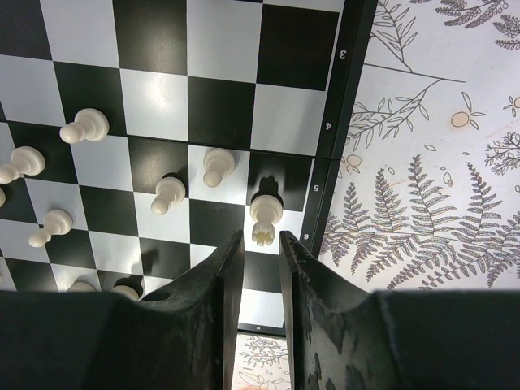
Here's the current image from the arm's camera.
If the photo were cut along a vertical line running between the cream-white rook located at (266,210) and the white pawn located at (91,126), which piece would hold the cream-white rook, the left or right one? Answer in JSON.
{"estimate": "right"}

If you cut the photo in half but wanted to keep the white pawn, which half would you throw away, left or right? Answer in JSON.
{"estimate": "right"}

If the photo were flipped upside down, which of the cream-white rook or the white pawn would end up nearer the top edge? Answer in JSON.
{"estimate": "the cream-white rook"}

